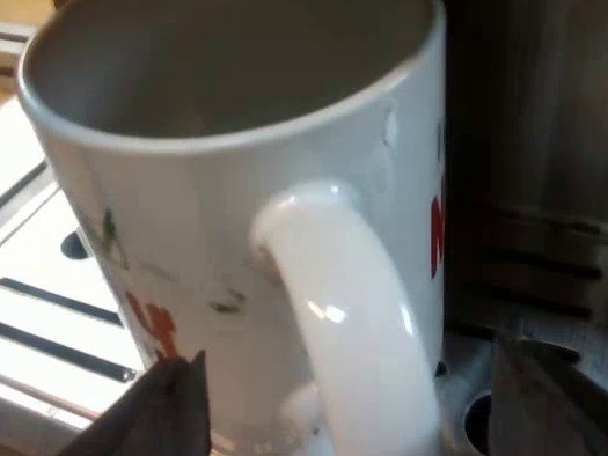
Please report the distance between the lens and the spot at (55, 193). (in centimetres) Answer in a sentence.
Relative to the camera, the spot at (55, 193) sits at a depth of 28 cm.

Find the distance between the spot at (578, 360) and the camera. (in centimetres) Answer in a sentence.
The spot at (578, 360) has a depth from the camera of 19 cm.

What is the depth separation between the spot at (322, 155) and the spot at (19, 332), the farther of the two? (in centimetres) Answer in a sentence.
The difference in camera distance, the spot at (19, 332) minus the spot at (322, 155), is 11 cm.

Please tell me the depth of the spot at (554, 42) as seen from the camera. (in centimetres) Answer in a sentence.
The estimated depth of the spot at (554, 42) from the camera is 19 cm.

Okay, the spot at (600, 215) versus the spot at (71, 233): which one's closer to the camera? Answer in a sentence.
In the comparison between the spot at (600, 215) and the spot at (71, 233), the closer to the camera is the spot at (600, 215).

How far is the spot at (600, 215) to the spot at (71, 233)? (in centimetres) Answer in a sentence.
The actual distance between the spot at (600, 215) and the spot at (71, 233) is close to 18 cm.

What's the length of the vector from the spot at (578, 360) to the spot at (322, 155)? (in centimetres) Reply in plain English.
Straight-line distance, the spot at (578, 360) to the spot at (322, 155): 11 cm.

